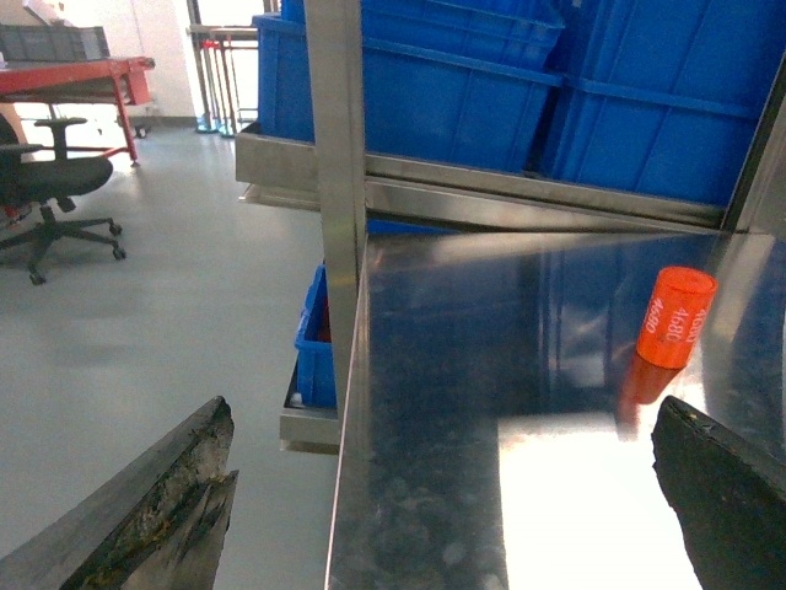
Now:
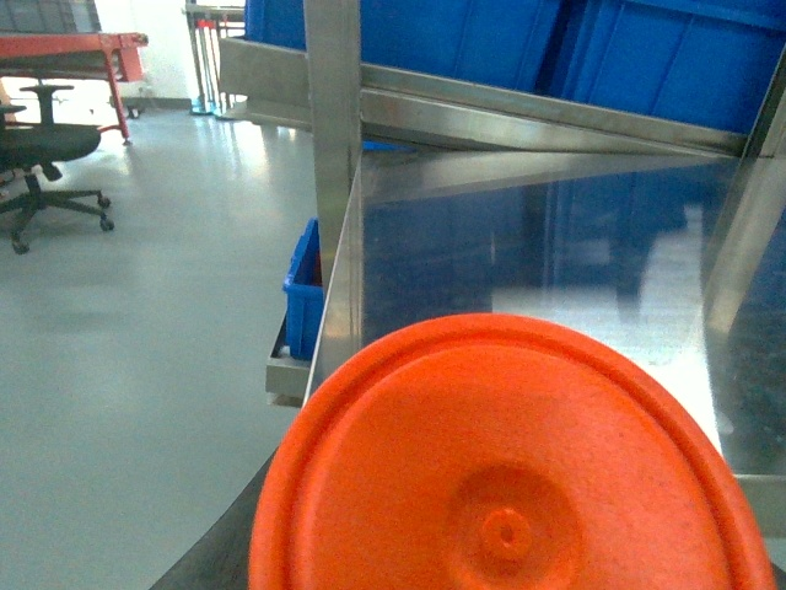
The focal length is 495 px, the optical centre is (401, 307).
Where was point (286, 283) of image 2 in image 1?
[298, 341]
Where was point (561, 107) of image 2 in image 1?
[551, 188]
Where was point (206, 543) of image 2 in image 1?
on the gripper
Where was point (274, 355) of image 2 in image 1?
[287, 404]
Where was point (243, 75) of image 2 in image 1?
[257, 166]
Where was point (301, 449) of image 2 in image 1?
out of view
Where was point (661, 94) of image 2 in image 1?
[644, 171]
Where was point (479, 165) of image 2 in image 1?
[475, 251]
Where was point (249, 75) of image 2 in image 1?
[263, 166]
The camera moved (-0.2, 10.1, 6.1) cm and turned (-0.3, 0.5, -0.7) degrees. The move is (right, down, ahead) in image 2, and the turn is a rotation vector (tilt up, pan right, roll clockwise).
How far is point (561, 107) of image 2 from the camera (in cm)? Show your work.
Same point in image 1: (551, 188)
Lens distortion: small
Without the rotation = (551, 188) rotated by (0.3, -0.5, 0.7) degrees = (548, 187)
Disparity in y = 187 − 107 = 80 px
Pixels from centre = 187 − 307 = -120 px
Depth = (focal length × move down − pixels from centre × move ahead) ÷ disparity = (495 × 10.1 − (-120) × 6.1) ÷ 80 = (4999.5 − (-732)) ÷ 80 = 5731.5 ÷ 80 = 71.6 cm
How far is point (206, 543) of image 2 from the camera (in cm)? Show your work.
Same point in image 1: it moves with the camera, so can't triangulate
Depth by eye ≈ 7.2 cm
